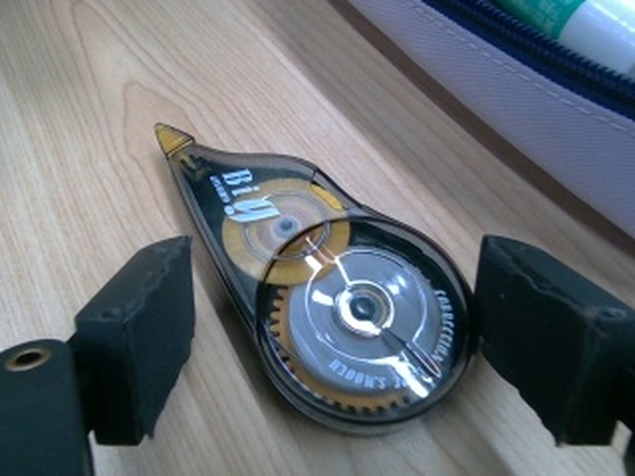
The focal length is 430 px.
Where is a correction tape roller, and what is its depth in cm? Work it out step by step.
Pixel: (350, 292)
Opposite edges: (233, 297), (394, 220)
Size in pixels = √((394 - 233)² + (297 - 220)²) = 178 px
True size ≈ 4.3 cm
Depth = focal length · true size / size in pixels = 430 · 4.3 / 178 = 10.4 cm
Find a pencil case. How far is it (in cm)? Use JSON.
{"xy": [614, 133], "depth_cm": 9.2}
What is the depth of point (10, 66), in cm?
15.5
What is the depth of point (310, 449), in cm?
9.2
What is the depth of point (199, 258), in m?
0.116
